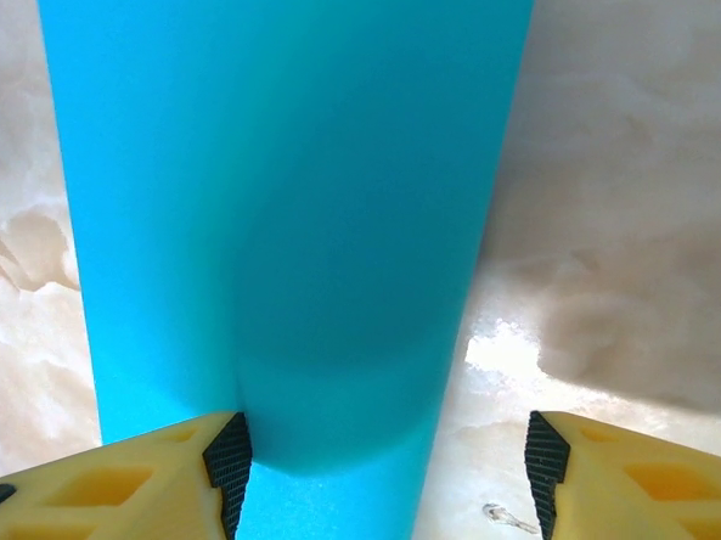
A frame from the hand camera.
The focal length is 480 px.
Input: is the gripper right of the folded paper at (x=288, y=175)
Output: yep
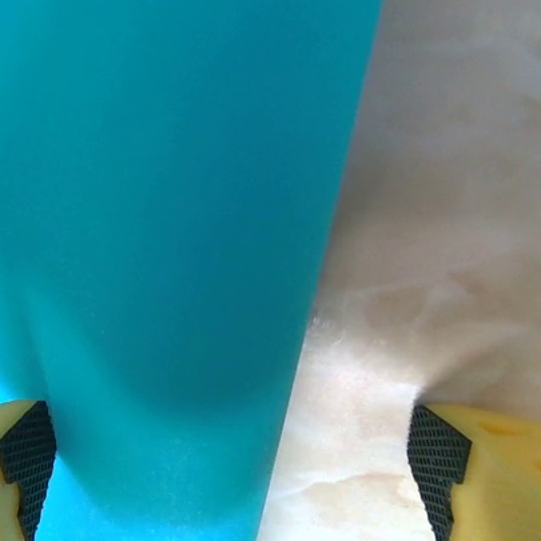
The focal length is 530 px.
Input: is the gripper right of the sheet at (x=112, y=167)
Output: yep
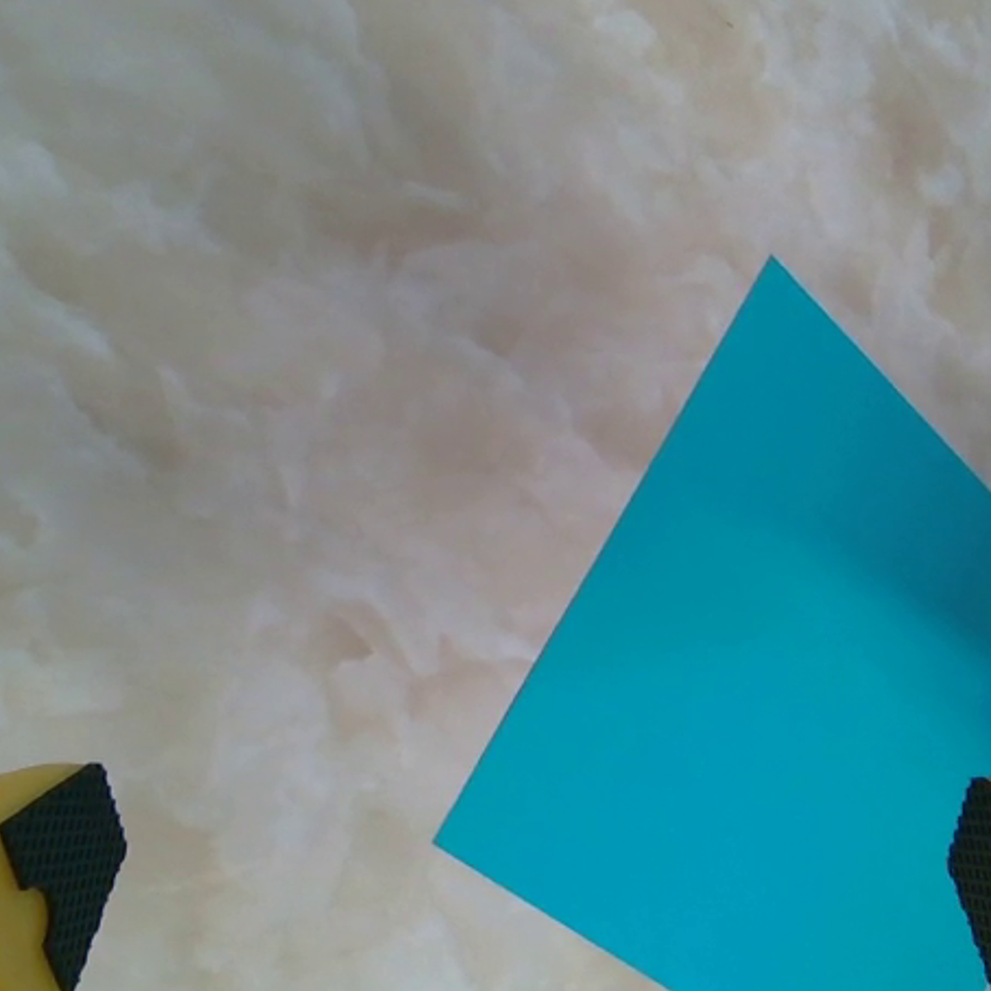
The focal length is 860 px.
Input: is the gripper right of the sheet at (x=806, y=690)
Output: nope
